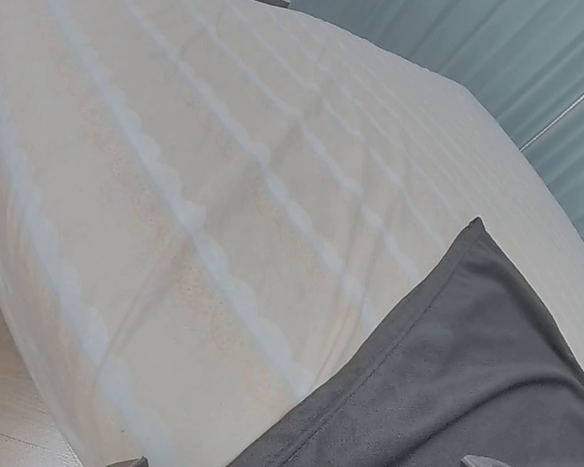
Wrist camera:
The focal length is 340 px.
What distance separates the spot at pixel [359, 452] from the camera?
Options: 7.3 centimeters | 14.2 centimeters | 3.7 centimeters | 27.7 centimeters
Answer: 14.2 centimeters
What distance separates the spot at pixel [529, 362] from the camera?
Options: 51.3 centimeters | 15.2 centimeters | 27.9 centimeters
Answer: 27.9 centimeters
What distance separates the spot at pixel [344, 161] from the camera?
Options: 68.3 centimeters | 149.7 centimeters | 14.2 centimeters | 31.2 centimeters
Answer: 31.2 centimeters
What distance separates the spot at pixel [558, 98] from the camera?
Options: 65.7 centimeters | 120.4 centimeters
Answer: 120.4 centimeters
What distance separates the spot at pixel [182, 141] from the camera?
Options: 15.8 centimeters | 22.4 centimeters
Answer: 22.4 centimeters
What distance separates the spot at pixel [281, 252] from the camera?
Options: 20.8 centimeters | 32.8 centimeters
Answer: 20.8 centimeters
